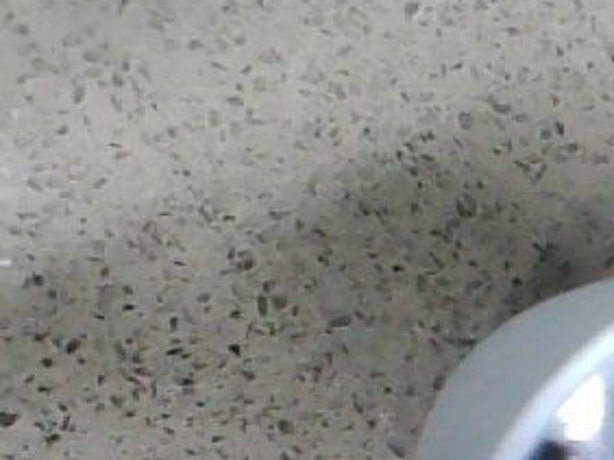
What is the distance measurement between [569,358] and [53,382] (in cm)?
11.6

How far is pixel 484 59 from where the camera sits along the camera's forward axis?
0.205 metres

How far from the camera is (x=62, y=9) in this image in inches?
8.03

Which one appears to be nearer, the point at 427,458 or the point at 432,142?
the point at 427,458

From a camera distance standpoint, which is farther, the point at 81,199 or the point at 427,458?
the point at 81,199

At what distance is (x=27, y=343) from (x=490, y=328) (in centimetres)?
8.4

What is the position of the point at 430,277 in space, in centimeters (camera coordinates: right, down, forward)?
(2.3, 0.9, 19.9)

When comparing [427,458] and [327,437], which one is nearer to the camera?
[427,458]

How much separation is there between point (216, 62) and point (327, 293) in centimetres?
4.7

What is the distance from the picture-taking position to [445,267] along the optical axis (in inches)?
7.86

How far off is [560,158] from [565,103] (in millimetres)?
11

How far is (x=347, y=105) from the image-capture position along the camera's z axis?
203 mm

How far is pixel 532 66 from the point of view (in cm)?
20.5

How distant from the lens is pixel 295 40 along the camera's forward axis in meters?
0.204

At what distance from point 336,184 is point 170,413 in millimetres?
51

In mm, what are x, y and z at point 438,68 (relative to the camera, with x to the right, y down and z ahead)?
(25, -31, 204)

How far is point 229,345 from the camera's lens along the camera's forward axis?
19.7 cm

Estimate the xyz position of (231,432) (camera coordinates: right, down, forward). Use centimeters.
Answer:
(-1.4, 3.7, 19.5)

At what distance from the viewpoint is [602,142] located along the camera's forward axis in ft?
0.667

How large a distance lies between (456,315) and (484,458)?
99 mm

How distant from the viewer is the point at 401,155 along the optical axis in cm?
20.2
